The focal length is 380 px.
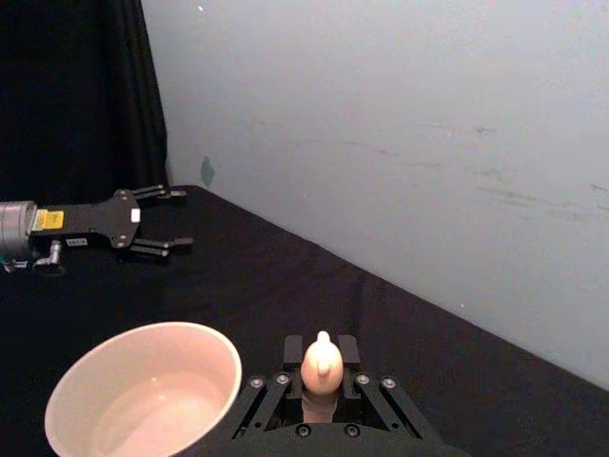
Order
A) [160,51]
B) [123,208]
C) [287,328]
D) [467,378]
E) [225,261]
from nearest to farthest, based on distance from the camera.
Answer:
1. [467,378]
2. [123,208]
3. [287,328]
4. [225,261]
5. [160,51]

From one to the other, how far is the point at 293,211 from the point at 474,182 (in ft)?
1.059

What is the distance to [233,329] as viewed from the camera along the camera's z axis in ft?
1.396

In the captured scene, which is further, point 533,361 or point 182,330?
point 533,361

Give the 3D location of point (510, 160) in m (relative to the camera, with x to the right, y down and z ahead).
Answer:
(0.202, -0.066, 0.362)

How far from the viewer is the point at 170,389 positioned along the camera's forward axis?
32.8 cm

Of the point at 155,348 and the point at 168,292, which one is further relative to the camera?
the point at 168,292

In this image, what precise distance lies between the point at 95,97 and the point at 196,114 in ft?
0.917

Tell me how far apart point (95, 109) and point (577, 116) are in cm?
95.5

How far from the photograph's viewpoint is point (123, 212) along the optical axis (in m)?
0.389

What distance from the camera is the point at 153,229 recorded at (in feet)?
2.254

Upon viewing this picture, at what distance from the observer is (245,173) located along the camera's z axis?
2.413 ft

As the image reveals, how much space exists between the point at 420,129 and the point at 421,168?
0.147 ft

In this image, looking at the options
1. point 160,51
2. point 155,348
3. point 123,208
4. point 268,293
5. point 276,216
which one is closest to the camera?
point 155,348

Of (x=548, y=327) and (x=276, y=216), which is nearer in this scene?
(x=548, y=327)

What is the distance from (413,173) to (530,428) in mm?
277

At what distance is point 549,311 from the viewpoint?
0.372 m

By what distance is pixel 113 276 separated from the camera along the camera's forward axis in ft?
1.746

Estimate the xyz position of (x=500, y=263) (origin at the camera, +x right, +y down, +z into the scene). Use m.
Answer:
(0.211, 0.037, 0.396)

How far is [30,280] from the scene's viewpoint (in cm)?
52.0

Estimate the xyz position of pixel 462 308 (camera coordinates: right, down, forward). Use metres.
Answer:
(0.192, 0.096, 0.447)

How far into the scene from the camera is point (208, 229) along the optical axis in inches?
26.63

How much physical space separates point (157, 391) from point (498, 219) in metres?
0.368
